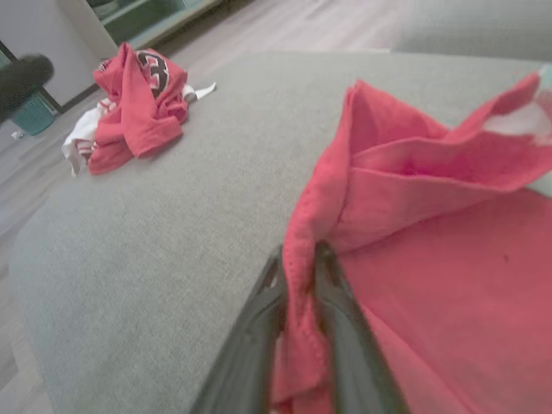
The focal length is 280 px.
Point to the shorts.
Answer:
(476,276)

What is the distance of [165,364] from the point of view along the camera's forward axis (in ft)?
0.560

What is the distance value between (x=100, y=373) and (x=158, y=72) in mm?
355

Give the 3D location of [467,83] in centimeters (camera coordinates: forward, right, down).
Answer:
(24.0, 16.7, -10.9)

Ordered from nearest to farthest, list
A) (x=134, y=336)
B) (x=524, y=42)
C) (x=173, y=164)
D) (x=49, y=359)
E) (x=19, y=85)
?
(x=19, y=85) < (x=134, y=336) < (x=49, y=359) < (x=173, y=164) < (x=524, y=42)

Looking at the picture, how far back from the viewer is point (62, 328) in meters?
0.235

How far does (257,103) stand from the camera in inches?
13.20

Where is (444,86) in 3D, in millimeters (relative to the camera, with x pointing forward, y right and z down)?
(245, 148, -107)

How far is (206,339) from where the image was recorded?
16.9 cm

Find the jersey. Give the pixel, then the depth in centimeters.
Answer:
(140, 103), 34.4 centimeters

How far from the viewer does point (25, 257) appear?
332 millimetres

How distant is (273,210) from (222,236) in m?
0.043

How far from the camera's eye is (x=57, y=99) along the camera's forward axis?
6.960 ft

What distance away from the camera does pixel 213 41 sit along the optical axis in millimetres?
1933

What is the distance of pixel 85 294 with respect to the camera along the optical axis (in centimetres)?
24.3

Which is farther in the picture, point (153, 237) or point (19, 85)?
point (153, 237)

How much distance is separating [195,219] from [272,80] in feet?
0.743

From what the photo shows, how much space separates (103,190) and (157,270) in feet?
0.560

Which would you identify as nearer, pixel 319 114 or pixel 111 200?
pixel 319 114
